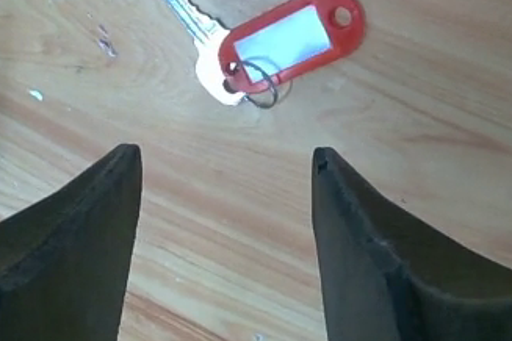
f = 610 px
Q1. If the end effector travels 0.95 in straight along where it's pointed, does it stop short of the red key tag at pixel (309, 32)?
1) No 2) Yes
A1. 2

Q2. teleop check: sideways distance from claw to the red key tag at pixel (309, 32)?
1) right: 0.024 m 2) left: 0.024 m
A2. 1

